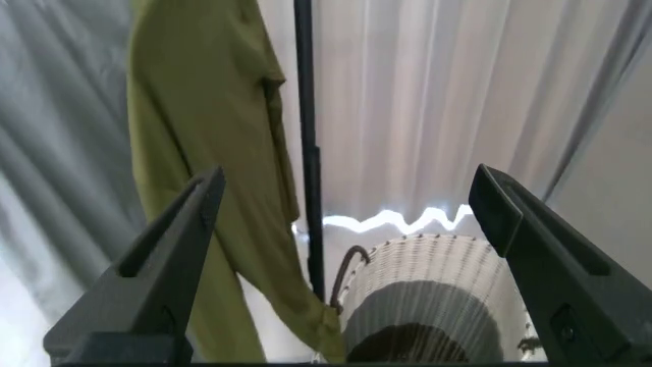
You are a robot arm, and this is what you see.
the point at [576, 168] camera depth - 45.1 inches.
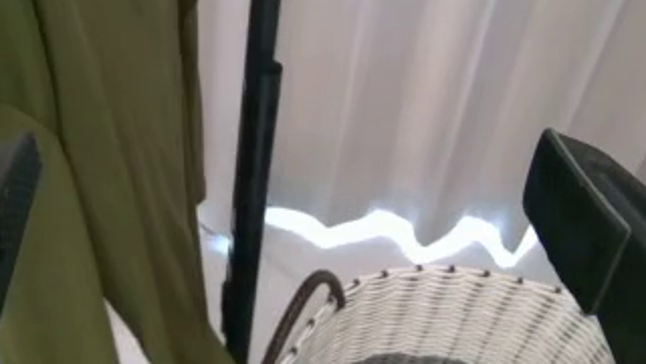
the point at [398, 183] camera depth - 59.0 inches.
